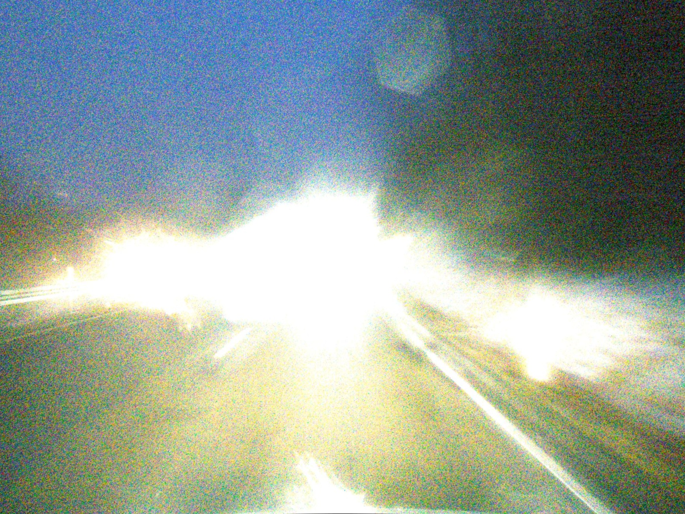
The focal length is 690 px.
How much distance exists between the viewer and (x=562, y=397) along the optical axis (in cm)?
740

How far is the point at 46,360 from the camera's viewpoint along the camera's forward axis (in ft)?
32.0

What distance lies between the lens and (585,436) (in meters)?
5.85

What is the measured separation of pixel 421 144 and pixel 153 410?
47220 mm

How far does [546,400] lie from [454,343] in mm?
4453

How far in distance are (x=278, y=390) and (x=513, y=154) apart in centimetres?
1915

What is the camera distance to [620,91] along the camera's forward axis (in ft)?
50.5

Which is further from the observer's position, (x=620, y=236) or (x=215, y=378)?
(x=620, y=236)

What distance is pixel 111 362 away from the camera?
973 cm

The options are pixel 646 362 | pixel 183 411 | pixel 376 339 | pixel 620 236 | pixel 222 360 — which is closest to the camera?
pixel 183 411

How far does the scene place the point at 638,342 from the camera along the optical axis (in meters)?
9.09

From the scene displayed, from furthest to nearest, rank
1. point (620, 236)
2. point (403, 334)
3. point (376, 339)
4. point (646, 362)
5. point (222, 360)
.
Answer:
1. point (620, 236)
2. point (403, 334)
3. point (376, 339)
4. point (222, 360)
5. point (646, 362)

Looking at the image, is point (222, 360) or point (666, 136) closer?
point (222, 360)

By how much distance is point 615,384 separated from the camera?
8.11 metres

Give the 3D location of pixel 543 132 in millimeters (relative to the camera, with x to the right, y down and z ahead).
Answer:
(6536, -3845, 22539)

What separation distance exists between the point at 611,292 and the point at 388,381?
5049 millimetres

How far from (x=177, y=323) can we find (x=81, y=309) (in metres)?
3.67

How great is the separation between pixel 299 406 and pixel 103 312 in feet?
38.9

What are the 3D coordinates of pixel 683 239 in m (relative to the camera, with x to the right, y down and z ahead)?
(6.15, -0.30, 12.50)

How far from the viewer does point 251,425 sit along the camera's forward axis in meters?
6.50

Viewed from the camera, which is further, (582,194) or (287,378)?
(582,194)

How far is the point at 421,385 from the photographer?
836cm

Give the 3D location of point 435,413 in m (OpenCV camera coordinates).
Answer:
(0.93, 1.49, 6.90)
